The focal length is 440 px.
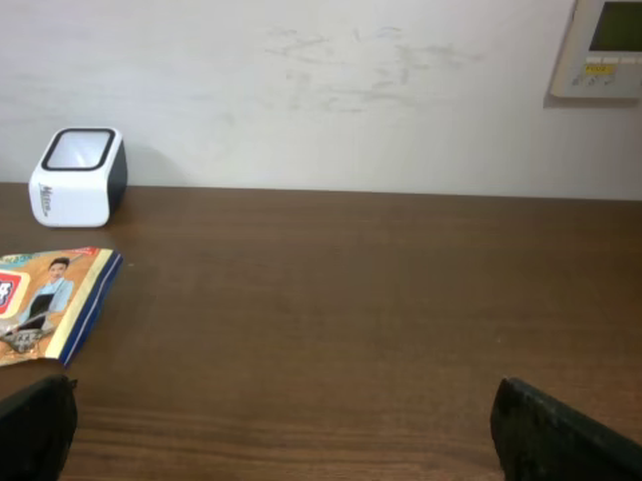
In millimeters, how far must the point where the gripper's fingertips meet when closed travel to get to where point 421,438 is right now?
224

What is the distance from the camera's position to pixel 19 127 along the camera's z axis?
56.6 centimetres

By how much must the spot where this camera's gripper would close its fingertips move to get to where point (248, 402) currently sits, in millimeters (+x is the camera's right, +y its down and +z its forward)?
(-42, 78, 202)

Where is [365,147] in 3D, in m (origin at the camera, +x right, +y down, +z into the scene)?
(0.061, -0.129, 0.611)

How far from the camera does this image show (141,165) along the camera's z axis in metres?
0.605

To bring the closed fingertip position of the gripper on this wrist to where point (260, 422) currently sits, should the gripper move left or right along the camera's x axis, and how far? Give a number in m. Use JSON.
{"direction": "left", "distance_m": 0.032}

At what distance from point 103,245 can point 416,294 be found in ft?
1.107

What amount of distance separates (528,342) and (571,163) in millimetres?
373

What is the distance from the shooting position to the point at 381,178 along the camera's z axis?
635 mm

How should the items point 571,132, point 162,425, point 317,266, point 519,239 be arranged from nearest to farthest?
point 162,425
point 317,266
point 519,239
point 571,132

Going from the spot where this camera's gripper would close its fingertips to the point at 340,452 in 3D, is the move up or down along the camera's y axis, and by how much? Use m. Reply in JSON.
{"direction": "down", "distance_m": 0.097}

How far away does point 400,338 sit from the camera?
367 millimetres

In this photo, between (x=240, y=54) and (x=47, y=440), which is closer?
(x=47, y=440)

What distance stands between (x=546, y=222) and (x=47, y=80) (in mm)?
679

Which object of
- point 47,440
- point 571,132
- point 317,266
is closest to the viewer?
point 47,440

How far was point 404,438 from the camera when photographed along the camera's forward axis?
283mm

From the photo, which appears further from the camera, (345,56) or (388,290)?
(345,56)

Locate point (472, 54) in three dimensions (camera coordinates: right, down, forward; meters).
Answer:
(0.188, -0.233, 0.557)

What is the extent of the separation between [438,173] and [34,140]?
57.7 cm

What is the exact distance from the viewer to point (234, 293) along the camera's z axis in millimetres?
406

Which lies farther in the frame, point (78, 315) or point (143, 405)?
point (78, 315)

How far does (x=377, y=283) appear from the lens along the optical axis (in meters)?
0.437

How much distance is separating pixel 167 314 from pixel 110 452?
13.4 centimetres

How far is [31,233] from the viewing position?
474 millimetres

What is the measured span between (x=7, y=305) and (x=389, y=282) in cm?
33.6

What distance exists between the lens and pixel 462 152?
0.623 metres

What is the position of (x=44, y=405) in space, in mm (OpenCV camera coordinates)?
(-53, 32, 79)
